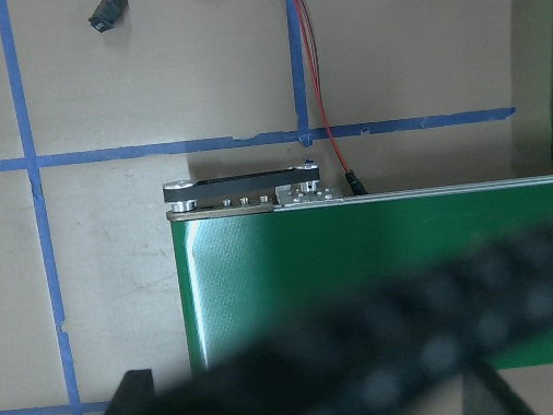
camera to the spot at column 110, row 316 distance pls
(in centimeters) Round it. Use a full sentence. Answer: In this image, the depth of the spot at column 110, row 316 is roughly 47 cm.
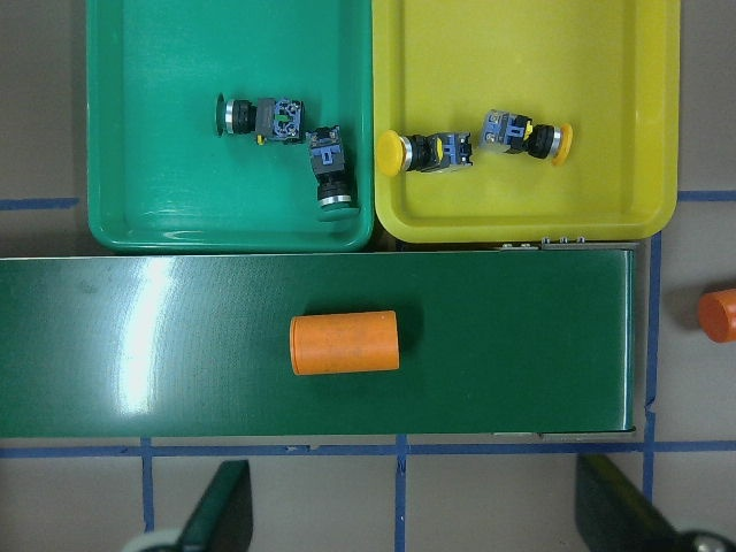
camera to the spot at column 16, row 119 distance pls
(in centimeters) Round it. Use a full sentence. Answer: In this image, the depth of the spot at column 16, row 119 is roughly 49 cm.
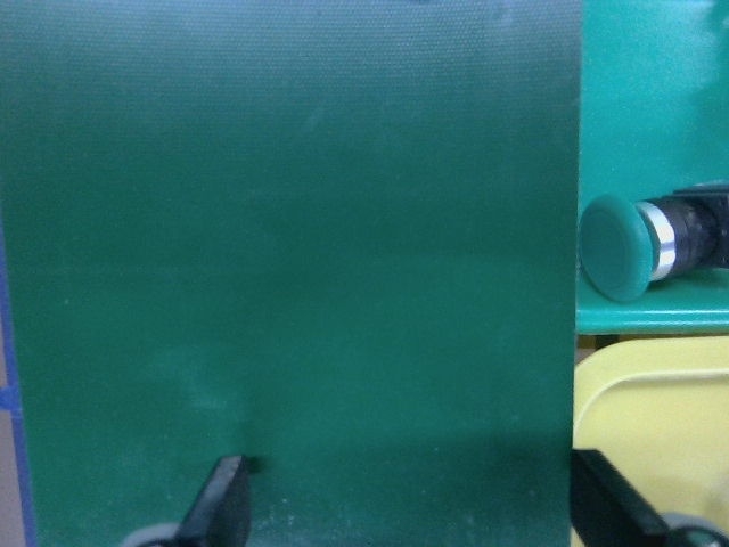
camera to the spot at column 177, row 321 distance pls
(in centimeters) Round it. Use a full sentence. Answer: In this image, the depth of the spot at column 177, row 321 is roughly 14 cm.
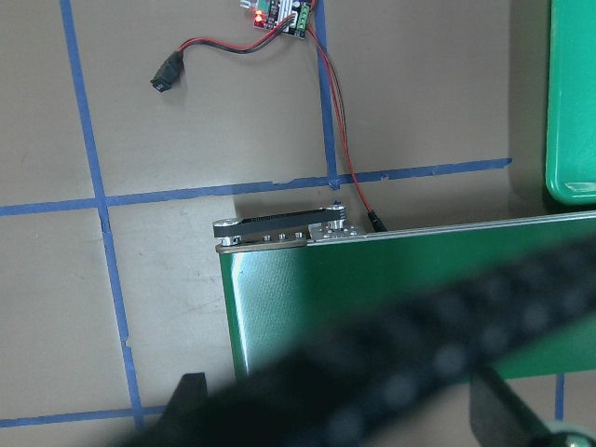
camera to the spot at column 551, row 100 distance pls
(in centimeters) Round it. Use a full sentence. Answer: In this image, the depth of the spot at column 551, row 100 is roughly 41 cm.
